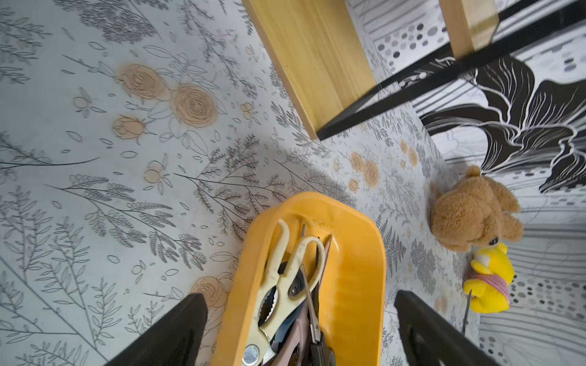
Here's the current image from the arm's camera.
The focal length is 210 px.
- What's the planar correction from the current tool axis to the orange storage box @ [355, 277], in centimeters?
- Shift 7.2cm right and 12.3cm down.
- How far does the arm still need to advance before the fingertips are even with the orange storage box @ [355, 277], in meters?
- About 0.116m, forward only.
